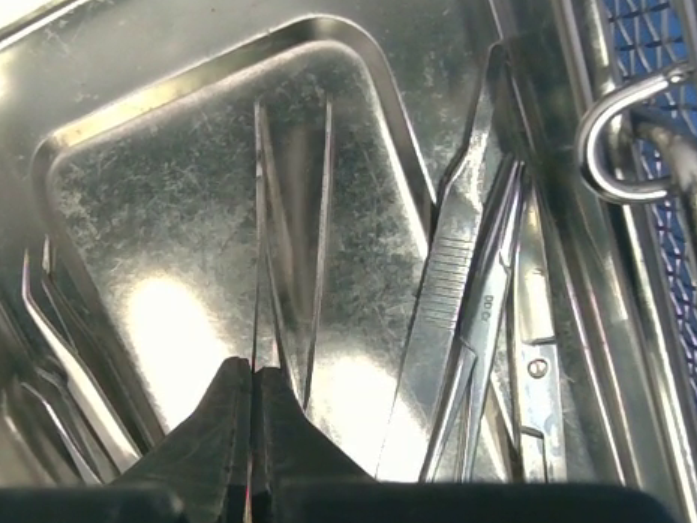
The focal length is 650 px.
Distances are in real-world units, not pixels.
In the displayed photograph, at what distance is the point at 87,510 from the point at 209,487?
46 millimetres

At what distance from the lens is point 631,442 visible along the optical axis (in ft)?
0.560

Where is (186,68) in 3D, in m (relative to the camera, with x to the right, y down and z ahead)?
(-0.039, -0.046, 0.155)

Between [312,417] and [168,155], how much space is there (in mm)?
81

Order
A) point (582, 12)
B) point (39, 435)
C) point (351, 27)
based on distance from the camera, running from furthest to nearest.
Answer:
point (39, 435) → point (351, 27) → point (582, 12)

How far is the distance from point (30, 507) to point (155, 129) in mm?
141

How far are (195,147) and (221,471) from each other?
0.100 metres

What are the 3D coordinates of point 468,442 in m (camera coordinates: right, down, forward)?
(0.031, 0.048, 0.175)

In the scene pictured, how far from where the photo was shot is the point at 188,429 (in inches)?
3.89

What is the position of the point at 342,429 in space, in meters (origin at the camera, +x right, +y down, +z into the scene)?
(-0.002, 0.047, 0.180)

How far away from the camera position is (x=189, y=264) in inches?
6.67

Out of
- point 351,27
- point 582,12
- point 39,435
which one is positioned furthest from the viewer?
point 39,435

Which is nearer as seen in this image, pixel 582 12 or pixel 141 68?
pixel 582 12

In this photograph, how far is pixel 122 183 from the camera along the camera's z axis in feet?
0.538

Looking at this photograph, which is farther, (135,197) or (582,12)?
(135,197)

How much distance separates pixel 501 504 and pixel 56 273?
164 mm

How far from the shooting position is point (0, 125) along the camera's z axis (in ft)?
0.528

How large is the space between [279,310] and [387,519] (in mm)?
140

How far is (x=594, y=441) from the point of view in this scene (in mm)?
174

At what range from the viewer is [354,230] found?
0.540ft

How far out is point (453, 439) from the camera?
0.176 meters

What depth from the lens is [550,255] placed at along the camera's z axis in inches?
6.35

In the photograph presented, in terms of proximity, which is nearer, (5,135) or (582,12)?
(582,12)
